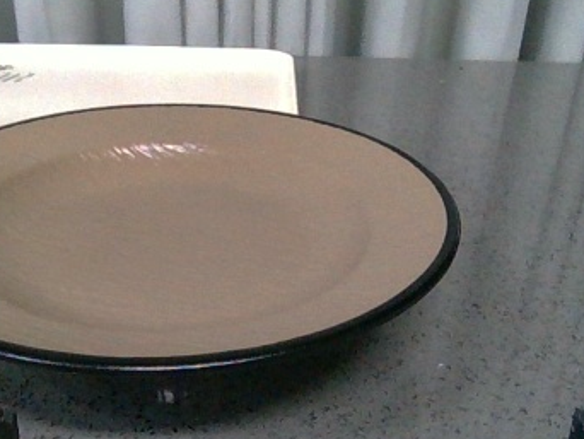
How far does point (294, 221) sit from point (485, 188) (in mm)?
159

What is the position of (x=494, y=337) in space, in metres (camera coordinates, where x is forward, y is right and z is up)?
(0.280, 0.081, -0.048)

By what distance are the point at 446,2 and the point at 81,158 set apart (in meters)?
0.500

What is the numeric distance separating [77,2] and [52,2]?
2.7 centimetres

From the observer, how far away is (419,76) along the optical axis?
66.9cm

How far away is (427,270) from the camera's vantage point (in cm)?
22.5

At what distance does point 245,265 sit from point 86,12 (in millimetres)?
508

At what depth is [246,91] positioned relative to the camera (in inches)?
22.88

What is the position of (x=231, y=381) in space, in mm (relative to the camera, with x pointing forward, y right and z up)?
(240, -22, -58)

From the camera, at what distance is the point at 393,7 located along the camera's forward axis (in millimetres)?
693

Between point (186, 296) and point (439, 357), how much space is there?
10.1 centimetres

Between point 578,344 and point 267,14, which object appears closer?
point 578,344

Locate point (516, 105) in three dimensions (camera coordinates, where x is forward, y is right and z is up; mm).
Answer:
(593, 184, 94)

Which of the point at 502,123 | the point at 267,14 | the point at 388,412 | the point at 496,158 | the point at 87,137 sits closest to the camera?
the point at 388,412

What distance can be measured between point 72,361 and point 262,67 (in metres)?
0.508

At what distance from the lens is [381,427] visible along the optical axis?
226 millimetres

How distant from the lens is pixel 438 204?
27.2 centimetres

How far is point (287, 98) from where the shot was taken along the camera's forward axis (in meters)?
0.554

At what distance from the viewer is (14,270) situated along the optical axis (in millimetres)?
267

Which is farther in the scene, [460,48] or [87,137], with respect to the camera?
[460,48]

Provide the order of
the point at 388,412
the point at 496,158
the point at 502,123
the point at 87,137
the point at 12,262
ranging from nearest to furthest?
1. the point at 388,412
2. the point at 12,262
3. the point at 87,137
4. the point at 496,158
5. the point at 502,123

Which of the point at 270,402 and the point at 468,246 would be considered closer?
the point at 270,402

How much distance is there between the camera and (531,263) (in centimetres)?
33.9
